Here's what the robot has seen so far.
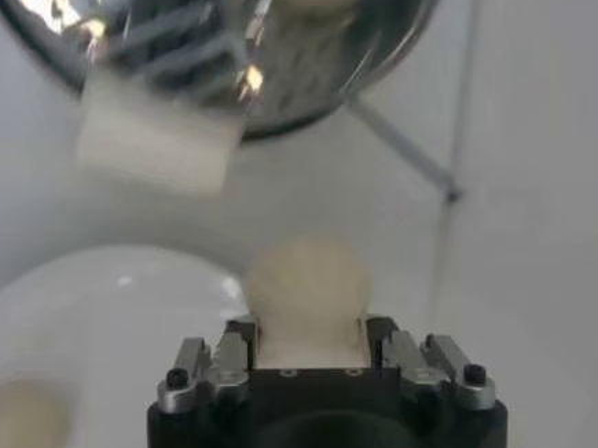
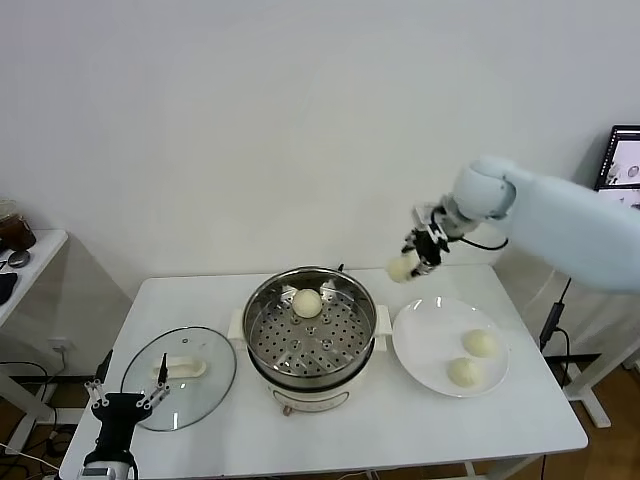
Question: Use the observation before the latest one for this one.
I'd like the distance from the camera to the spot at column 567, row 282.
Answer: 24 in

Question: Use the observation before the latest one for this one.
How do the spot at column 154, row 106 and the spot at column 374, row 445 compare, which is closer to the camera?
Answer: the spot at column 374, row 445

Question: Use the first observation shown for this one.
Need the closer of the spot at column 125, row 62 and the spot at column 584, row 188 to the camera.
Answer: the spot at column 125, row 62

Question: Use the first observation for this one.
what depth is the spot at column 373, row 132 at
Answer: 20 in

